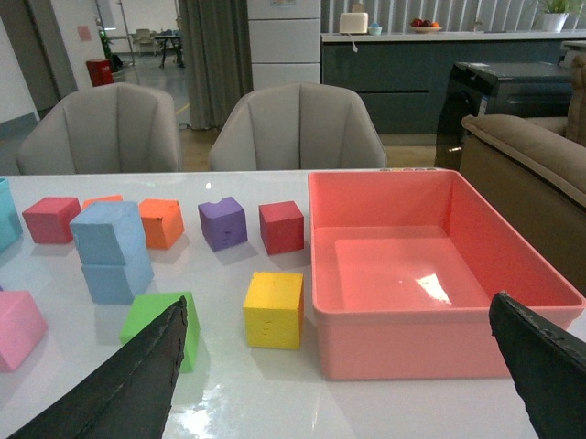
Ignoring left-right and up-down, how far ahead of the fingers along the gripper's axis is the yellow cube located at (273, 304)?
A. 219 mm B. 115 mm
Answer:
A
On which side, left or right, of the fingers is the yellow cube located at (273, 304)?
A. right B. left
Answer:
B
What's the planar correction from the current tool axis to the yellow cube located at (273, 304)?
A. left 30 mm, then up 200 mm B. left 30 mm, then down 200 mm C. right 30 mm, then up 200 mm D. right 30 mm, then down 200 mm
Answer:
B
